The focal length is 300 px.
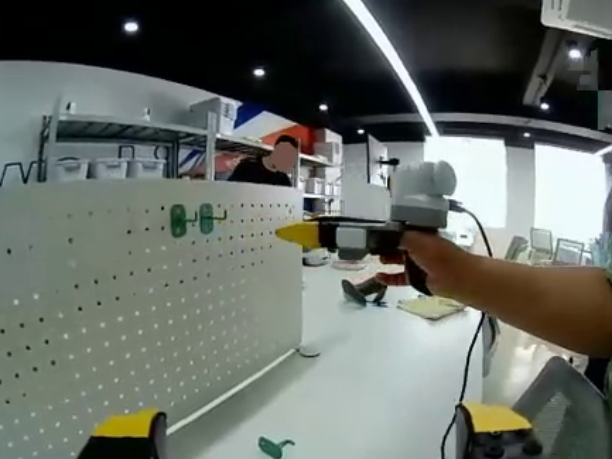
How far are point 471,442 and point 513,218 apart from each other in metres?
6.048

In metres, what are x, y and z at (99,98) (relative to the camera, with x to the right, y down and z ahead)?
(-1.898, -1.317, 2.110)

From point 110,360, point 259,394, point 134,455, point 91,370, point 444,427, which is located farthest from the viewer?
point 259,394

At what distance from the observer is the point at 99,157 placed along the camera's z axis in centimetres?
222.8

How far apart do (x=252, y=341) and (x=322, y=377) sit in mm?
159

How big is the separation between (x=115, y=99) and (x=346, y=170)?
15.171 feet

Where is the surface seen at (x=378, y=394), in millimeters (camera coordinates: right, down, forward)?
(133, 297, 472)

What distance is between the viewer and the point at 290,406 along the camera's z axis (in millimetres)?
442

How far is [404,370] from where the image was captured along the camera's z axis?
55.0 centimetres

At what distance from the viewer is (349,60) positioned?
3371 millimetres

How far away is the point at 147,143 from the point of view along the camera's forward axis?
2669 millimetres

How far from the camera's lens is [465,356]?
1.934 ft

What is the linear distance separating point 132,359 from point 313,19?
3.152 m

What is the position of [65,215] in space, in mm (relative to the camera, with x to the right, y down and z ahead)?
(-254, -26, 242)

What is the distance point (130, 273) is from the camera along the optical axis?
31.9cm

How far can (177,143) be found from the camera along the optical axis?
292.9 cm

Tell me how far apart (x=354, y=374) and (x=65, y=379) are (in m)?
0.511

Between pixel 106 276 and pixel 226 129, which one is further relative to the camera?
pixel 226 129

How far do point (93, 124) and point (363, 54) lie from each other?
9.870 ft

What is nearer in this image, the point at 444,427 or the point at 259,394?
the point at 444,427

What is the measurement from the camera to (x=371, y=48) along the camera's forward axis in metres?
3.029

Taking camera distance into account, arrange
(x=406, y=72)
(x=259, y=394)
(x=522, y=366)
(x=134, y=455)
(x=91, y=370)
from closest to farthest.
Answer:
(x=134, y=455) < (x=91, y=370) < (x=259, y=394) < (x=522, y=366) < (x=406, y=72)

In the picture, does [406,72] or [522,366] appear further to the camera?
[406,72]
